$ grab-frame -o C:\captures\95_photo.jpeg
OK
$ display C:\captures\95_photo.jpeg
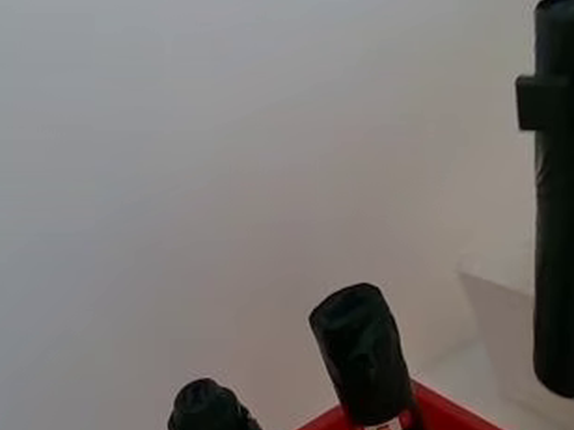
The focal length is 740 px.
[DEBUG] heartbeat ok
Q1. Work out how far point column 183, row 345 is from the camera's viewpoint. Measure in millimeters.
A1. Looks like 533mm.

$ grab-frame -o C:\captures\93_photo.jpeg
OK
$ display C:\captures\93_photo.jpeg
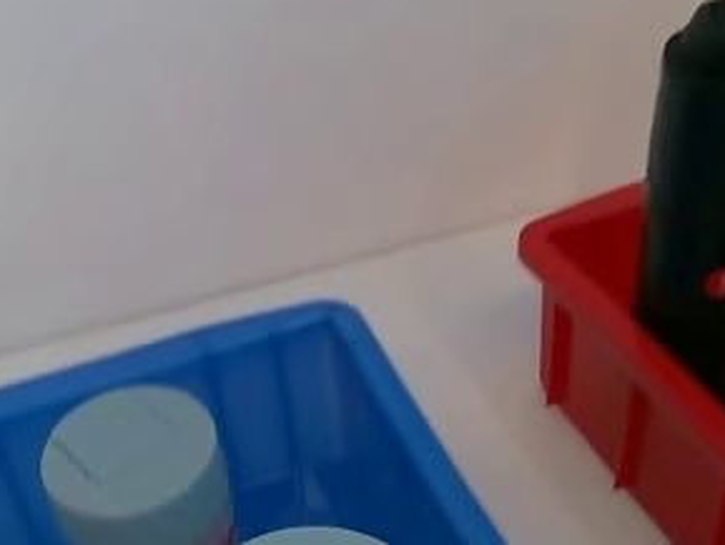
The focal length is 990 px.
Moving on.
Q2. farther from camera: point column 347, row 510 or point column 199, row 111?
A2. point column 199, row 111

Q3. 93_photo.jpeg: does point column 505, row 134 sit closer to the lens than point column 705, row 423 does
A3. No

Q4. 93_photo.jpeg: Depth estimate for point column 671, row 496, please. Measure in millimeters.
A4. Depth: 326mm.

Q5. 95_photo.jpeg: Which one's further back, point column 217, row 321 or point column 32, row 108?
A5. Point column 217, row 321 lies farther out.

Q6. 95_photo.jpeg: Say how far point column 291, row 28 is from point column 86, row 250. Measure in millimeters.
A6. roughly 210mm

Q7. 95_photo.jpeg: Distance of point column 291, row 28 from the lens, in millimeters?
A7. It's 531mm away.

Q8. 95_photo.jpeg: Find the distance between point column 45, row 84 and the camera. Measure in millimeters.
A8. Maybe 469mm.

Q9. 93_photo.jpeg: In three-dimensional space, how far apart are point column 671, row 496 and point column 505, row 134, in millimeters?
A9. Roughly 197mm in a straight line.

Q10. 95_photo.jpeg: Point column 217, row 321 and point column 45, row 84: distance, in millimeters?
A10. The distance is about 200mm.

